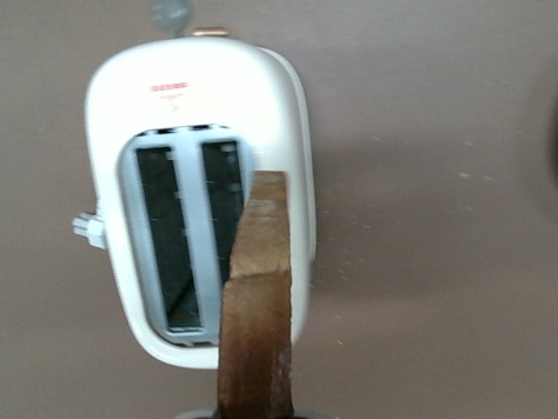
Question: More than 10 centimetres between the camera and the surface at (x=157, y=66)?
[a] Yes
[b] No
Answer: a

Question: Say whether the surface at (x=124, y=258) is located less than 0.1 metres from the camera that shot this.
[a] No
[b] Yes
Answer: a

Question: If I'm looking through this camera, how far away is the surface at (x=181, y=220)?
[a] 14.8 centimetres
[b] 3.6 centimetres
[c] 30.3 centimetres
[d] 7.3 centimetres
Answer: c

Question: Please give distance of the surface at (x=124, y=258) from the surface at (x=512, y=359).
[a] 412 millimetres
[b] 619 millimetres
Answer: a

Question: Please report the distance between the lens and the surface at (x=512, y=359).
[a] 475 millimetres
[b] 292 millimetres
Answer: a

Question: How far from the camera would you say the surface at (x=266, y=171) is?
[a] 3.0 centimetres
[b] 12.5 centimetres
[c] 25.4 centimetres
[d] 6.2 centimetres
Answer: c

